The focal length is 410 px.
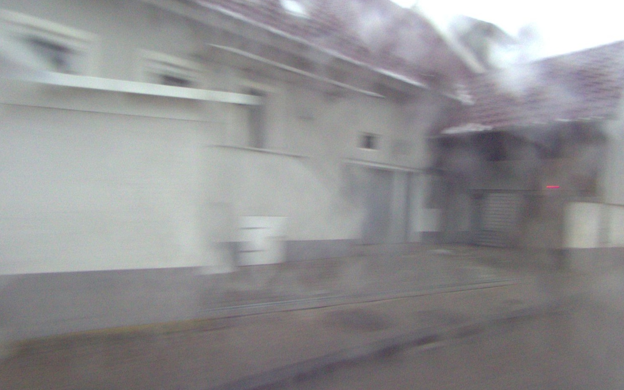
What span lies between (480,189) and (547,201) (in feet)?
7.79

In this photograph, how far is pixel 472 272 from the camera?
26.8 feet

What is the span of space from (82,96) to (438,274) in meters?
6.48

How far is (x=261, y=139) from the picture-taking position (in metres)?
9.56

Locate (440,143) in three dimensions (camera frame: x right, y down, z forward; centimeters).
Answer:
(408, -159, 1353)

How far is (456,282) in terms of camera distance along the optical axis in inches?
284

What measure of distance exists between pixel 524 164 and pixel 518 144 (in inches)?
83.9

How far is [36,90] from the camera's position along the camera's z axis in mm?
3686

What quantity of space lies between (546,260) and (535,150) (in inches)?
174

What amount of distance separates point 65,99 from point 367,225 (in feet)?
31.0

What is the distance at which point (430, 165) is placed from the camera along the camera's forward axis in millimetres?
14126

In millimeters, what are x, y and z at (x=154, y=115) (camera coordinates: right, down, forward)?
(-1655, -801, 4274)

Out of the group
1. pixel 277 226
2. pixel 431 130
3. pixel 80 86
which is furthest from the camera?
pixel 431 130

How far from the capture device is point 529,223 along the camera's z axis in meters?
15.1

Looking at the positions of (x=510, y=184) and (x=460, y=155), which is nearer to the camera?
(x=510, y=184)

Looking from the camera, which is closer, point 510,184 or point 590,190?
point 590,190

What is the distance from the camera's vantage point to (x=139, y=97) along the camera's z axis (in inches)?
165

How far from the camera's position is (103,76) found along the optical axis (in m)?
3.88

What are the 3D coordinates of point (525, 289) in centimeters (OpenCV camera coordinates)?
(372, 160, 741)

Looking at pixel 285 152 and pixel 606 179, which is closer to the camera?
pixel 285 152

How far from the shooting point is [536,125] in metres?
11.1

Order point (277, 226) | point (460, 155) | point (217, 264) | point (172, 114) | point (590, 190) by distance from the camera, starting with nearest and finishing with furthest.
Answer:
point (172, 114) < point (217, 264) < point (277, 226) < point (590, 190) < point (460, 155)

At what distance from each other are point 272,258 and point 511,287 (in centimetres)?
429
